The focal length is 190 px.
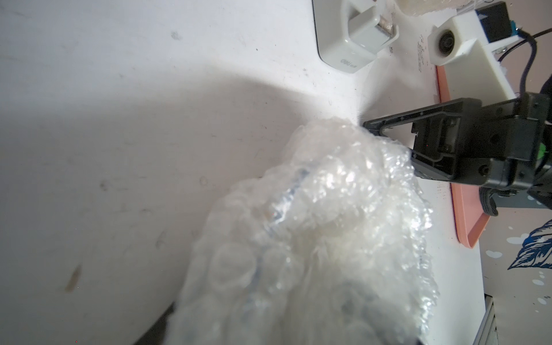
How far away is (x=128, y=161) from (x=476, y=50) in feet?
0.869

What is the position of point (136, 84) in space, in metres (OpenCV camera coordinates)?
(-0.060, -0.034, 0.083)

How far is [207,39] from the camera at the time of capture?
10.2cm

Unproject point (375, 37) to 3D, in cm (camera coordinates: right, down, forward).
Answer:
(7.5, -9.2, 14.4)

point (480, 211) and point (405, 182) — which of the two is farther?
point (480, 211)

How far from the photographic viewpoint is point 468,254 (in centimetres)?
40.1

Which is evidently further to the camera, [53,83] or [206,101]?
[206,101]

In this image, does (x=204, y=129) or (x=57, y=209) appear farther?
(x=204, y=129)

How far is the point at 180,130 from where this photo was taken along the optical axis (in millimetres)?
93

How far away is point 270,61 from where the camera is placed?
0.125m

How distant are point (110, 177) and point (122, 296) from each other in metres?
0.046

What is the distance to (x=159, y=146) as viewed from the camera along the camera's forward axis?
0.088 metres

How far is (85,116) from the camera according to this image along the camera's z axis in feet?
0.243

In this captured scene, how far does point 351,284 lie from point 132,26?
13.4cm

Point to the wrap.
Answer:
[328, 223]

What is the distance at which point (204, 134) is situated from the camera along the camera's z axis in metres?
0.099

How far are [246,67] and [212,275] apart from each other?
0.103 m

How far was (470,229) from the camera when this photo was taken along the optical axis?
405mm
